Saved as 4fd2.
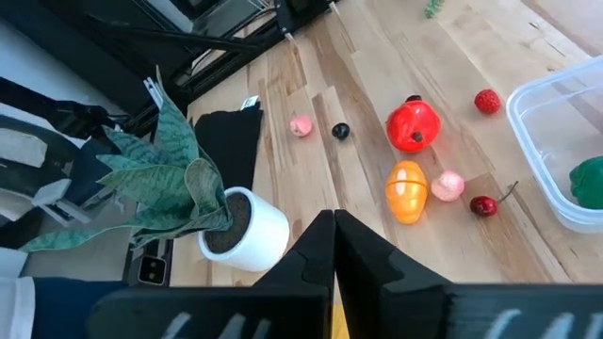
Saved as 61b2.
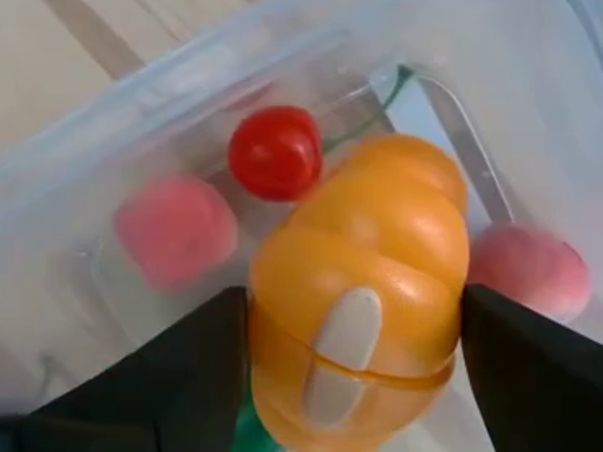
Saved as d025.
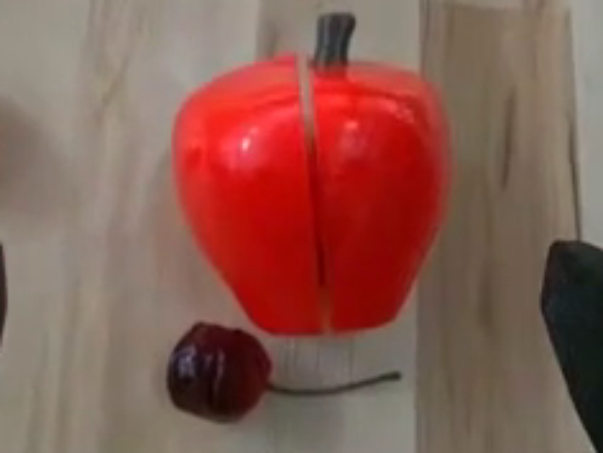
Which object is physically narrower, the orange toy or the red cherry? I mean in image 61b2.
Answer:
The red cherry
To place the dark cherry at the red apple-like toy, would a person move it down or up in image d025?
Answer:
Up
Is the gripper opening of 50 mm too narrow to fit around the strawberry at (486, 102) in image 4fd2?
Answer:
Nope
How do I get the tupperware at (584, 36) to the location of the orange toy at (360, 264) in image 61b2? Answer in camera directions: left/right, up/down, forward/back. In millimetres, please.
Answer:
Left 67 mm, down 58 mm and back 55 mm
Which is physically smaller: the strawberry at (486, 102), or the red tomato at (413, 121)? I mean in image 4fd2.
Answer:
The strawberry
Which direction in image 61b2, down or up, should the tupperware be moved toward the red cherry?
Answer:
Down
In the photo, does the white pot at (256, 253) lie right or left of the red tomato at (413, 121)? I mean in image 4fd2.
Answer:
Left
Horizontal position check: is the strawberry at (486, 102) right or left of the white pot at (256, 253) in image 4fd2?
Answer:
Right
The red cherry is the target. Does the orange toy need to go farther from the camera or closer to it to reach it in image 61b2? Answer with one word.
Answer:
Farther
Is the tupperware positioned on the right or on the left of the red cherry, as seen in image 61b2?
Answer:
Right
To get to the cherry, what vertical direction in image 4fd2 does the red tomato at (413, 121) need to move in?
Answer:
Down
